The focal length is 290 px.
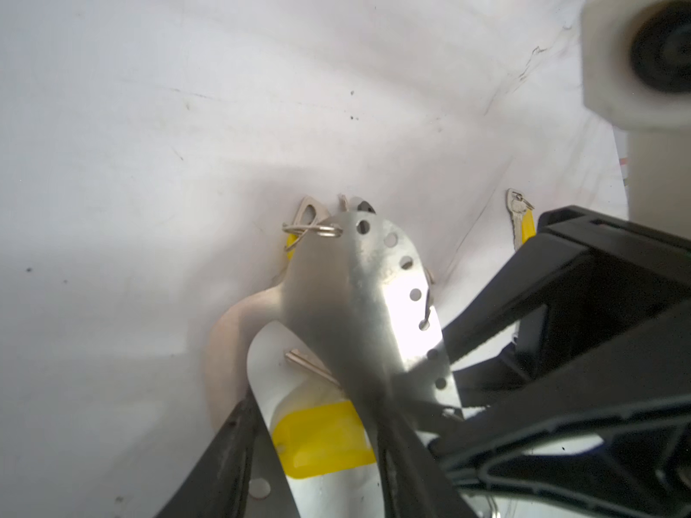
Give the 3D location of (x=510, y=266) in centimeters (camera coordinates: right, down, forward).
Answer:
(6.0, 0.2, 11.4)

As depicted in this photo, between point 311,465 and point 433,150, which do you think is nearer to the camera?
point 311,465

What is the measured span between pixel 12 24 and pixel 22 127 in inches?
1.15

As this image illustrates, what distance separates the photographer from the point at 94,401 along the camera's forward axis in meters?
0.08

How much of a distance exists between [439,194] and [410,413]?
14.1 cm

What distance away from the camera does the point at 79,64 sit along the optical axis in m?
0.08

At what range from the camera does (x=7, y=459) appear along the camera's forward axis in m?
0.07

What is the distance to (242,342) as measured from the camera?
0.10 meters

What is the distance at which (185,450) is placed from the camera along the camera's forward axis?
3.67 inches

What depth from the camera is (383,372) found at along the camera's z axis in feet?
0.30

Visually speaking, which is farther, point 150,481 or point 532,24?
point 532,24

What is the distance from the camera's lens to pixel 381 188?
0.16 metres

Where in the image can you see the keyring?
(355,292)

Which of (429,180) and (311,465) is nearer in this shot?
(311,465)

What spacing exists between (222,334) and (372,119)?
0.13m

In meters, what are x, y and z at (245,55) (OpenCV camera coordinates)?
(-0.043, -0.082, 0.119)

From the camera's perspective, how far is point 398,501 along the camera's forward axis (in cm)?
8.1

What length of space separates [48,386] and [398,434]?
0.316 ft
